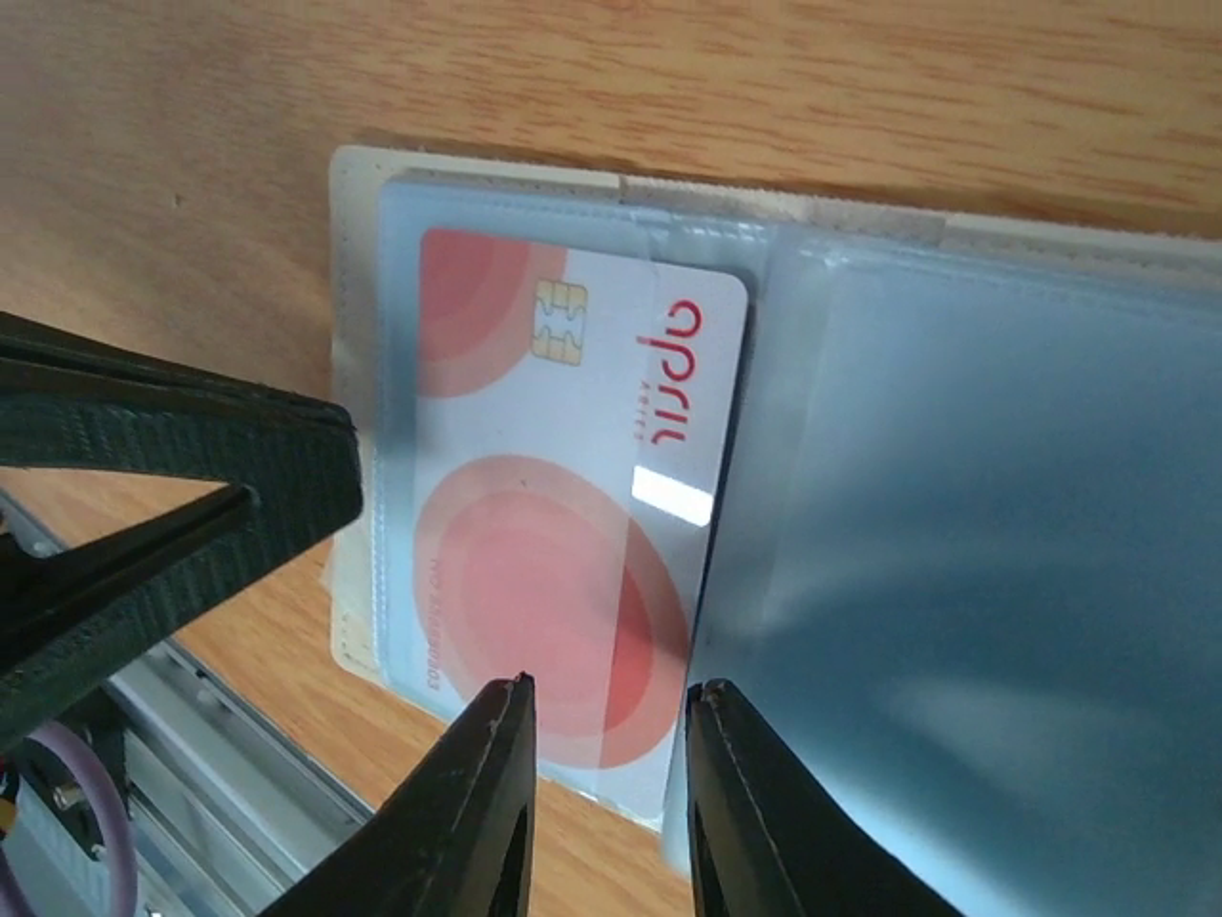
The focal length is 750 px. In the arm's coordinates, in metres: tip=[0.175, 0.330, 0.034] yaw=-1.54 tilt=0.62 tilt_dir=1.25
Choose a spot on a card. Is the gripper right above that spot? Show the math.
Card: pixel (579, 371)
Going straight down, the gripper lands at: (673, 665)
Offset right in the picture: about -0.015 m
Offset up in the picture: about 0.041 m
Picture right, in the arm's axes = (cos(yaw), sin(yaw)) = (cos(-1.54), sin(-1.54)) = (0.031, -1.000)
Picture up, in the arm's axes = (-sin(yaw), cos(yaw)) = (1.000, 0.031)
Move = offset right * picture right + offset up * picture up = -0.015 * (0.031, -1.000) + 0.041 * (1.000, 0.031) = (0.041, 0.016) m
New position = tip + move = (0.175, 0.330) + (0.041, 0.016) = (0.216, 0.346) m
Length of the move = sqrt(0.041^2 + 0.016^2) = 0.044 m
Lined up (within 0.02 m)? 0.044 >= 0.02, so no
